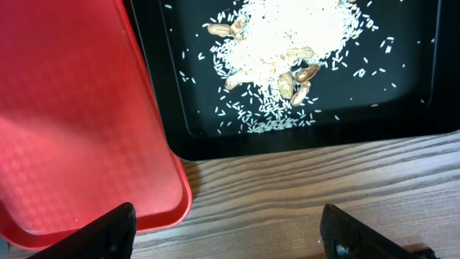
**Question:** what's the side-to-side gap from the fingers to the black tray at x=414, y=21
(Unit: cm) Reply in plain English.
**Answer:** It's 16.5 cm to the right.

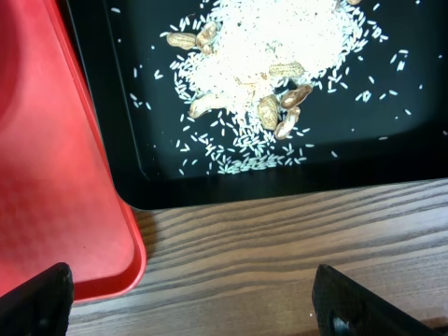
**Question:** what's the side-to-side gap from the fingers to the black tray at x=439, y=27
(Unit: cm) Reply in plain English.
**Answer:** It's 16.8 cm to the right.

